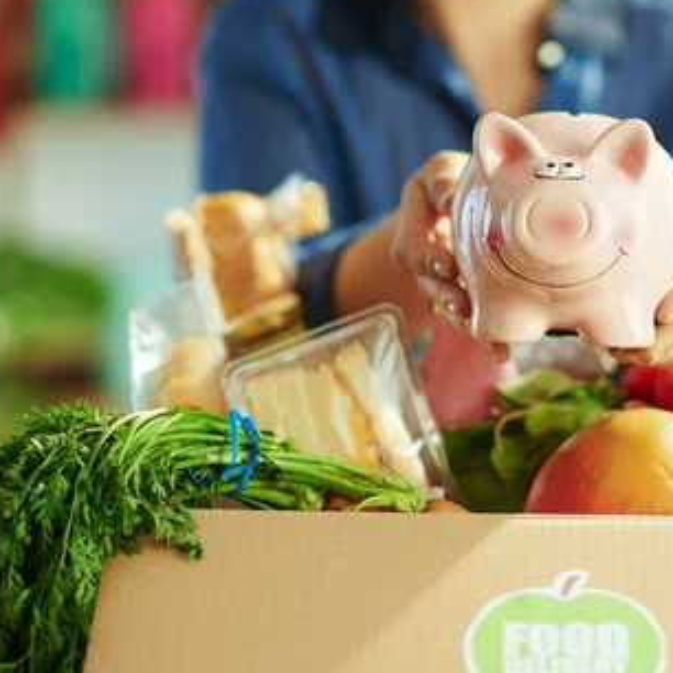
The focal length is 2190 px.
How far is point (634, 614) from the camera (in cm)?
93.7
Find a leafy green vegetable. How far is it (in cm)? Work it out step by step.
Location: (524, 436)
Edge pixels: (460, 489), (605, 377)
Apparent span = sqrt((605 - 460)^2 + (489 - 377)^2) = 183 px
Real span: about 9.7 cm
Distance = focal length * real span / apparent span = 2190 * 9.7 / 183 = 116.1 cm
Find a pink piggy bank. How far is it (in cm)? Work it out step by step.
Location: (568, 229)
Edge pixels: (482, 117), (652, 344)
Apparent span = sqrt((652 - 482)^2 + (344 - 117)^2) = 284 px
Real span: about 12.6 cm
Distance = focal length * real span / apparent span = 2190 * 12.6 / 284 = 97.2 cm
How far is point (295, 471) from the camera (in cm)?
101.1
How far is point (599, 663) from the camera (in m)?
0.929
